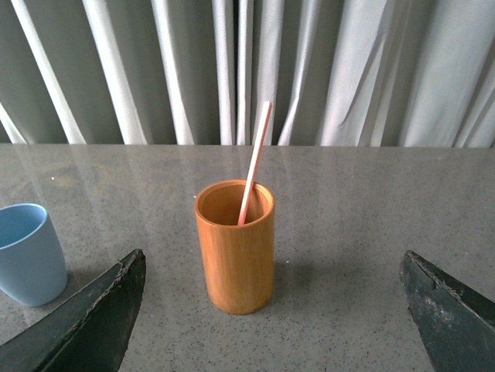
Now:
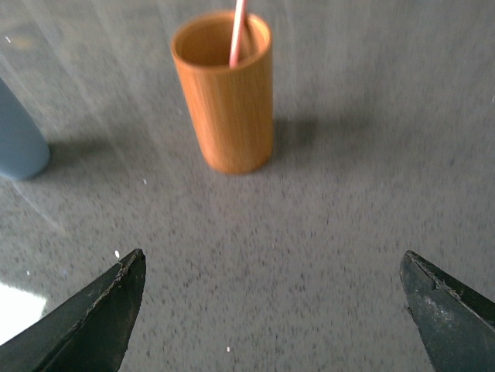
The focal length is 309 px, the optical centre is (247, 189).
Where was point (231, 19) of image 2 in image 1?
[242, 185]
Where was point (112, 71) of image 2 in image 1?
[135, 210]
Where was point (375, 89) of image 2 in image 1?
[362, 238]
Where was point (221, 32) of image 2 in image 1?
[233, 192]
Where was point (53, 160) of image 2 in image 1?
[68, 289]
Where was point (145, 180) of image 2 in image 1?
[151, 315]
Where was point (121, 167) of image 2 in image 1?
hidden
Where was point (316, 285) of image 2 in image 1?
out of view
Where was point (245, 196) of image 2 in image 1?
[246, 336]
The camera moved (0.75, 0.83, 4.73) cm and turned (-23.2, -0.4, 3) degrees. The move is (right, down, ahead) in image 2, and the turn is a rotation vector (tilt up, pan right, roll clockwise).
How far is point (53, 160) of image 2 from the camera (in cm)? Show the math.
In image 1: (68, 289)
Lens distortion: small
Without the rotation = (68, 289) rotated by (23.2, 0.4, -3) degrees = (82, 169)
Parallax in x = 82 - 53 = 29 px
Pixels from centre = 82 - 247 = -165 px
Depth = (focal length · move right - pixels from centre · move ahead) / parallax = (309 · 0.75 - (-165) · 4.73) / 29 = (231.75 - (-780.45)) / 29 = 1012.2 / 29 = 34.9 cm
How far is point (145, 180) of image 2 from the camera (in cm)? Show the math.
In image 1: (151, 315)
Lens distortion: small
Without the rotation = (151, 315) rotated by (23.2, 0.4, -3) degrees = (164, 188)
Parallax in x = 164 - 145 = 19 px
Pixels from centre = 164 - 247 = -83 px
Depth = (focal length · move right - pixels from centre · move ahead) / parallax = (309 · 0.75 - (-83) · 4.73) / 19 = (231.75 - (-392.59)) / 19 = 624.34 / 19 = 32.9 cm
